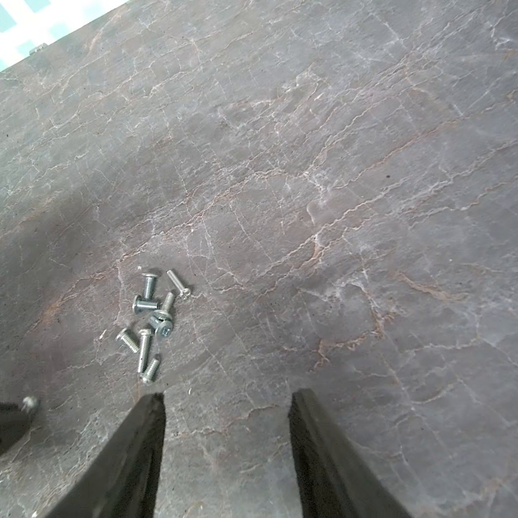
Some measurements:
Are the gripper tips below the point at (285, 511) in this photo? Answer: No.
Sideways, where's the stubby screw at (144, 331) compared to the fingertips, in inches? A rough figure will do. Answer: Looks like 2 inches left.
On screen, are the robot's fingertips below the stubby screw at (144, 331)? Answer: Yes.
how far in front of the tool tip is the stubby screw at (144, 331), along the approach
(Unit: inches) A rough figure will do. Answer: I'd say 3 inches.
